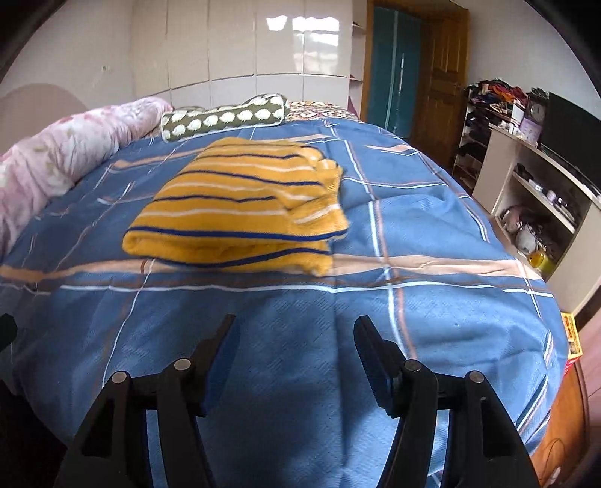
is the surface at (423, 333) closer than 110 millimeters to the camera nope
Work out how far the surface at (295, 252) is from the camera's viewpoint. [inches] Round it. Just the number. 7
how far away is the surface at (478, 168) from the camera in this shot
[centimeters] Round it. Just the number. 147
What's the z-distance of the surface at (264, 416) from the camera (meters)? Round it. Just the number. 0.11
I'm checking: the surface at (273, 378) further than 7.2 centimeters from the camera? yep
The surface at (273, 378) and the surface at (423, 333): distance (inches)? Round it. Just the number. 4
